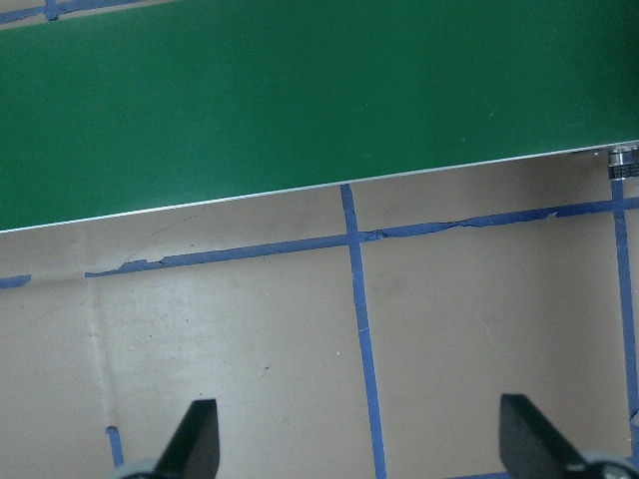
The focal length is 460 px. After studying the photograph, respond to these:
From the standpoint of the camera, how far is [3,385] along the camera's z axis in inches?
17.27

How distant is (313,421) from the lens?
0.435m

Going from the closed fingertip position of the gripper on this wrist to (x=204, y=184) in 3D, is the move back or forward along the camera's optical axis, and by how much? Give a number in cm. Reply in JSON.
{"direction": "forward", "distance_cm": 19.0}

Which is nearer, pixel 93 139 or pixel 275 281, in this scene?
pixel 93 139

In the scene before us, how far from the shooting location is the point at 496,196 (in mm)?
415

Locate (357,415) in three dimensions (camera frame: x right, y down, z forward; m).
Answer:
(0.034, 0.164, 0.433)

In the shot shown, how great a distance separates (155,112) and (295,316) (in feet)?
0.690

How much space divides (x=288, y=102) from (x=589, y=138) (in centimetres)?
22.3

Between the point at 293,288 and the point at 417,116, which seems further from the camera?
the point at 293,288

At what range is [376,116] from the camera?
13.55 inches

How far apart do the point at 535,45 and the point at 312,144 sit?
181 millimetres

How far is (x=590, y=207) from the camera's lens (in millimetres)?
413

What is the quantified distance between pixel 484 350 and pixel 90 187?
0.362 meters

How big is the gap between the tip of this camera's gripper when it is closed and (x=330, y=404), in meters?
0.289

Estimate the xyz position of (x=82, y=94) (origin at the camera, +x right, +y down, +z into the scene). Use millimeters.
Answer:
(-182, -110, 352)

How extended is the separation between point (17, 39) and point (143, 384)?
30.8cm

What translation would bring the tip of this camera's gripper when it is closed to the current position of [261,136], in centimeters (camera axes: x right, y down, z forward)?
(-5.7, -13.5, 18.8)

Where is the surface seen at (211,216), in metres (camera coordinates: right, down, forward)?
(-0.100, -0.021, 0.422)

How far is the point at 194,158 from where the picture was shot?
1.150 ft

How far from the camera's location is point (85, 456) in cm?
44.2

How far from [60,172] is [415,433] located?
37.8 cm

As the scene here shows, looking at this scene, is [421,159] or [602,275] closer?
[421,159]

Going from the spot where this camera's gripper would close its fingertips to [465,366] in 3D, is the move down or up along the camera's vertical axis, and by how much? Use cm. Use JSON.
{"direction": "down", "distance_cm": 5.9}

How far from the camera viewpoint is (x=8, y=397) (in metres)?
0.439

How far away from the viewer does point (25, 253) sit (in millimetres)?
429
